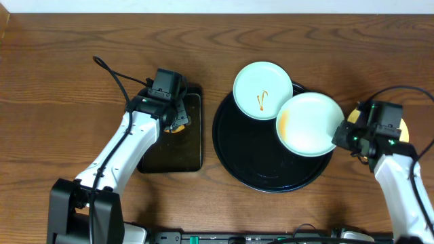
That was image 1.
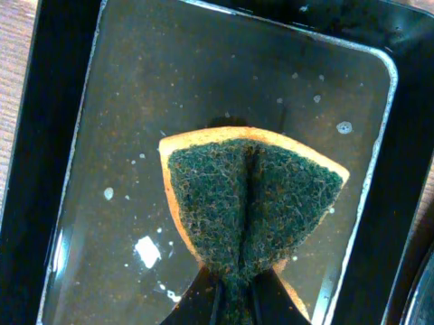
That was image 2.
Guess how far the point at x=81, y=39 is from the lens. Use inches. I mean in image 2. 6.0
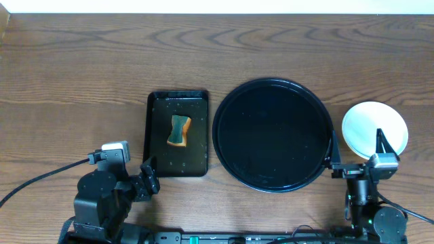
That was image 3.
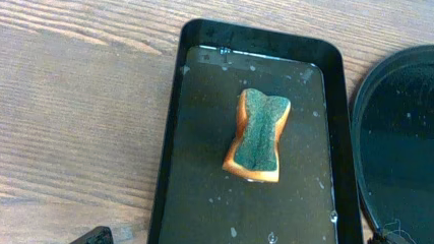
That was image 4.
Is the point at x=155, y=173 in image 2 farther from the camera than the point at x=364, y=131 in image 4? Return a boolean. False
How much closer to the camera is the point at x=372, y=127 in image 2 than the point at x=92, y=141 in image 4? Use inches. 6.5
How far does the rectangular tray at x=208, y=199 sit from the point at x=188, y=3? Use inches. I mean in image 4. 10.0
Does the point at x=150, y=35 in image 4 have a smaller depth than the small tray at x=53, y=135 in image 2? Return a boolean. False
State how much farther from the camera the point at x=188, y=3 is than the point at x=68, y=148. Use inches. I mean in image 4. 4.1
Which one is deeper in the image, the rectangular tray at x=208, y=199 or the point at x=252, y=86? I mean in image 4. point at x=252, y=86
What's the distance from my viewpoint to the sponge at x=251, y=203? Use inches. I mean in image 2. 3.2
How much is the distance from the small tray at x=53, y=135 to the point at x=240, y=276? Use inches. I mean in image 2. 4.9
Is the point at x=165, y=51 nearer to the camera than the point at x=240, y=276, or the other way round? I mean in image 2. point at x=240, y=276
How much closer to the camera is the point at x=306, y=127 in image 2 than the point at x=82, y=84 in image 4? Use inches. 7.5
